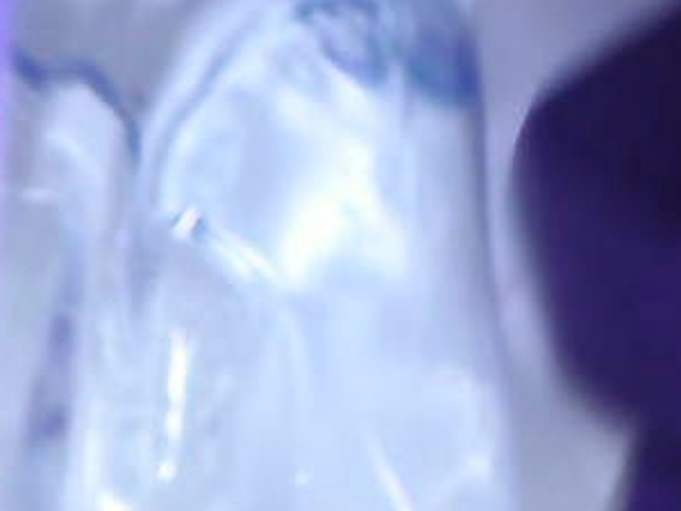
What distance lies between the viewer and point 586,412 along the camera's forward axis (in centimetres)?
17.1

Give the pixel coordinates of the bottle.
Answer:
[234, 475]

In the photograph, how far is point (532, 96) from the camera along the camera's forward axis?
0.169 meters

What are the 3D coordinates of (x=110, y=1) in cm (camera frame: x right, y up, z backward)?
(-2.5, 2.8, -11.5)

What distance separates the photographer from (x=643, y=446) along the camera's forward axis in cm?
15.2

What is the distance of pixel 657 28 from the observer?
15.5 centimetres

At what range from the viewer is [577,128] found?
0.149 meters

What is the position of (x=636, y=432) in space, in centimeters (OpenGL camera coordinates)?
(4.3, -2.6, -15.0)

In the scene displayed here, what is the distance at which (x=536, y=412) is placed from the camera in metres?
0.170

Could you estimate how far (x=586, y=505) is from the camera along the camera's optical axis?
171mm

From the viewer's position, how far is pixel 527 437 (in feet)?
0.559
